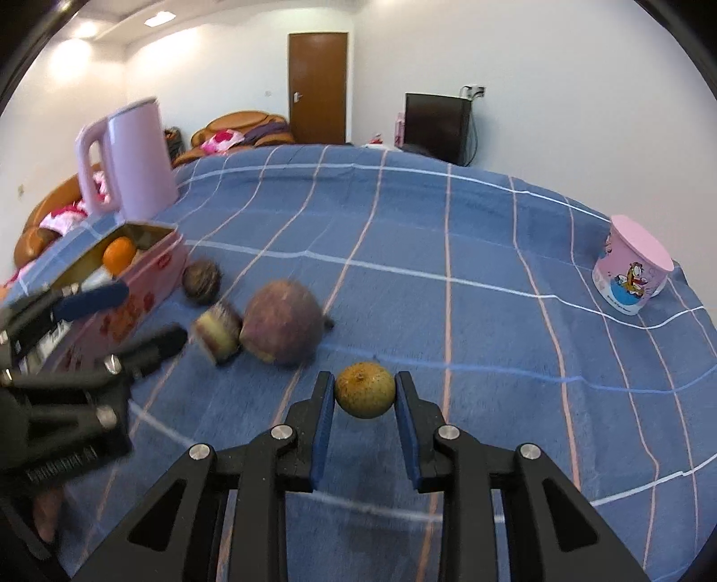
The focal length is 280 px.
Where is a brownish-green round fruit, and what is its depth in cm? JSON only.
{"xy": [364, 391], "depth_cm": 10.5}
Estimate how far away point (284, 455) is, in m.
0.069
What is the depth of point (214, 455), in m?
0.062
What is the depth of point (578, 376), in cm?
14.9
